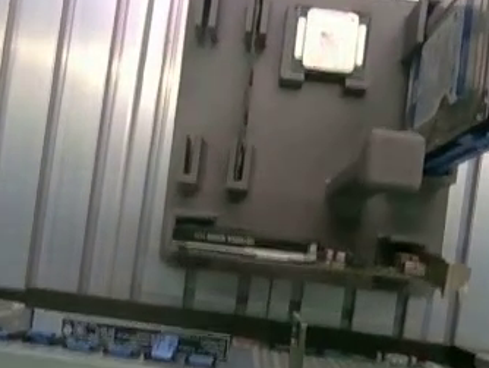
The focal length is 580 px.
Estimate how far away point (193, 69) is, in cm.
41.8
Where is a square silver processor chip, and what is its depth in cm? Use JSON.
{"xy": [331, 37], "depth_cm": 40.8}
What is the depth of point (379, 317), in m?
0.434
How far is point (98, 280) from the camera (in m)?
0.426
